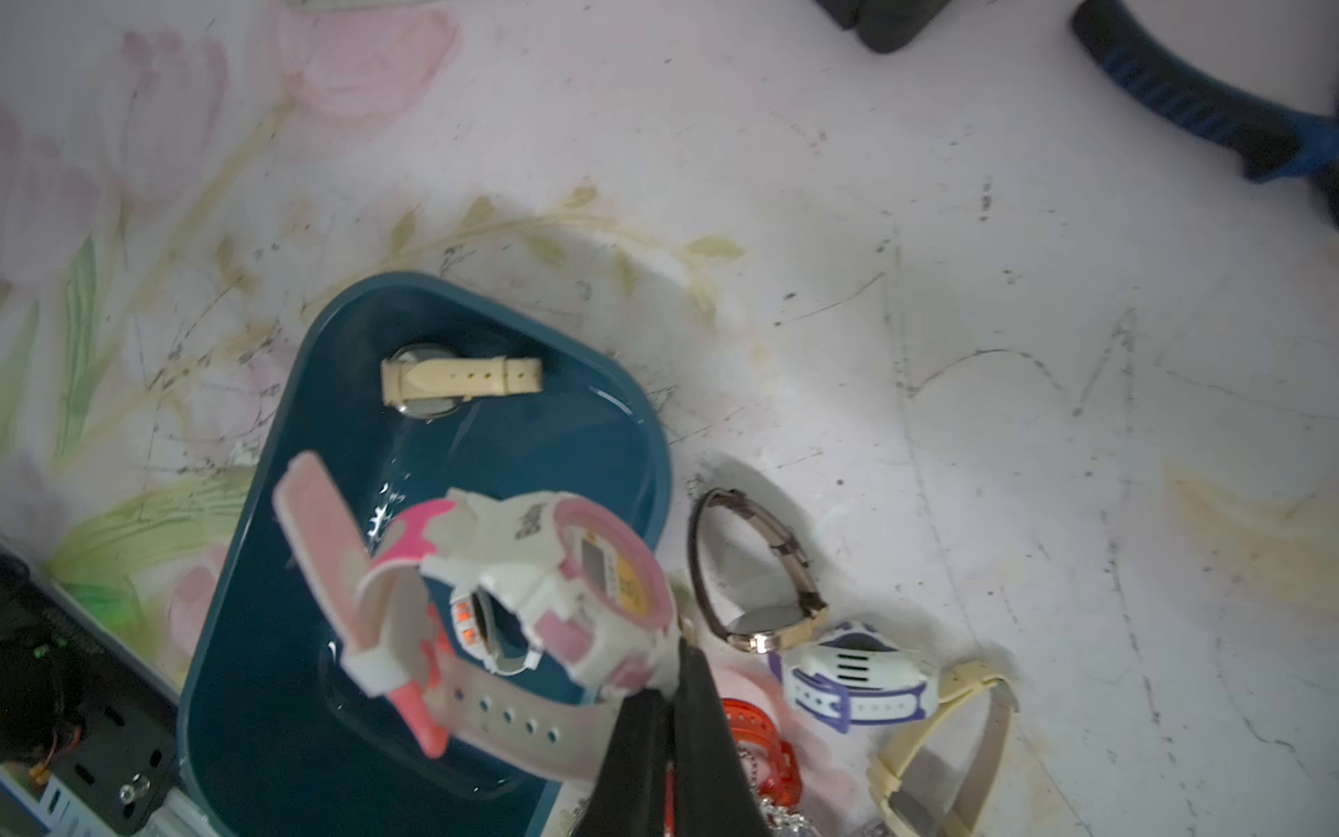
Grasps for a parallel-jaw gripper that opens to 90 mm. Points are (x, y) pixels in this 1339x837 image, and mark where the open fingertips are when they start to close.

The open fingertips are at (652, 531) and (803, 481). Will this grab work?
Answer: No

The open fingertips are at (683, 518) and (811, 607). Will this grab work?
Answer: No

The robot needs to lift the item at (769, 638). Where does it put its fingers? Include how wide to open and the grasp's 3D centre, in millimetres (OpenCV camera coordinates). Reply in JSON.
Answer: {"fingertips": [[681, 595], [815, 527]], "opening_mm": 71, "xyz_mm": [40, 68, 225]}

